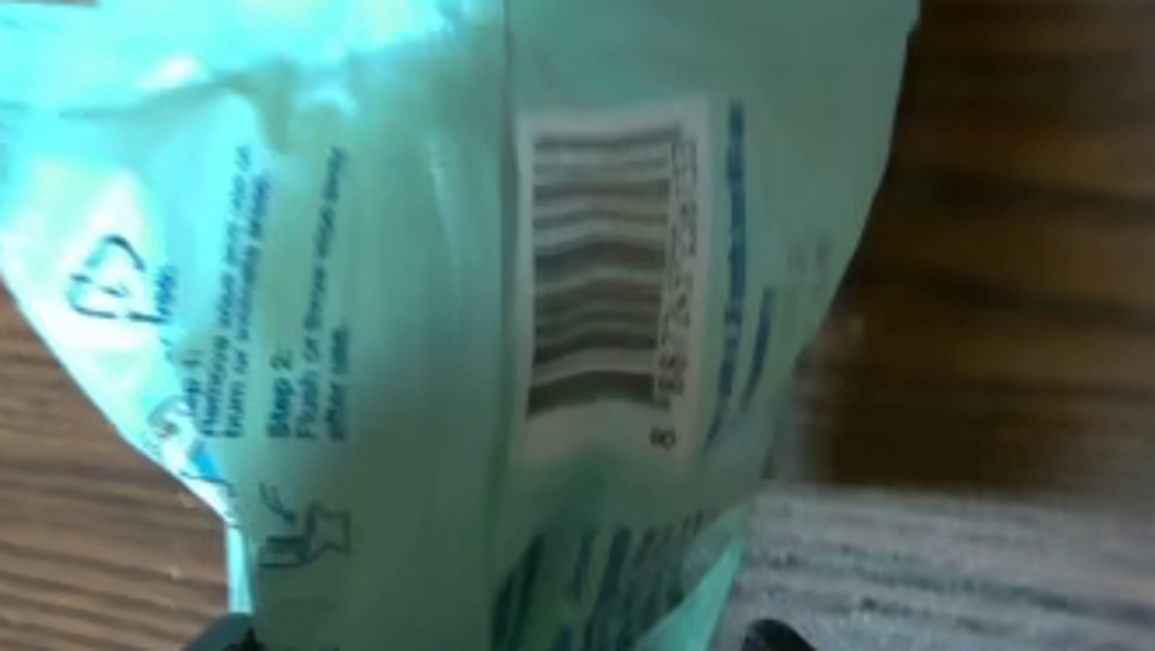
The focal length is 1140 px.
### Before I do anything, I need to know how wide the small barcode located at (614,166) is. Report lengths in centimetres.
Side to side, the width of the small barcode located at (614,166) is about 1.3 centimetres.

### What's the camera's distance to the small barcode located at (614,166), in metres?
The range from the camera to the small barcode located at (614,166) is 0.084 metres.

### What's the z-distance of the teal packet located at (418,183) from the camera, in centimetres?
The estimated depth of the teal packet located at (418,183) from the camera is 8.4 centimetres.

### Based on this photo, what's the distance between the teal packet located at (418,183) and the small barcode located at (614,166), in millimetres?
The small barcode located at (614,166) lies at a distance from the teal packet located at (418,183) of about 15 millimetres.

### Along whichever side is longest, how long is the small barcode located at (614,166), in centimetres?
Taking its longest dimension, the small barcode located at (614,166) measures about 2.1 centimetres.

